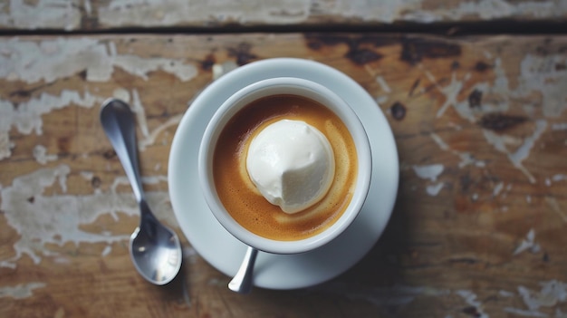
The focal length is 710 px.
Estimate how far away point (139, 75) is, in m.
0.470
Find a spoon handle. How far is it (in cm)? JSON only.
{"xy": [123, 139], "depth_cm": 46.2}
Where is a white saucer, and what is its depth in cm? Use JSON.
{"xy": [271, 263], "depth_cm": 43.2}
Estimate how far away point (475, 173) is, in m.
0.469
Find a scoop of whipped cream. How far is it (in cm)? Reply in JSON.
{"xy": [291, 164], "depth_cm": 39.0}
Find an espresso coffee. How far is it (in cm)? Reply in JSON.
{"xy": [249, 194], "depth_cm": 41.1}
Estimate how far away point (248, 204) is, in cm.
41.1
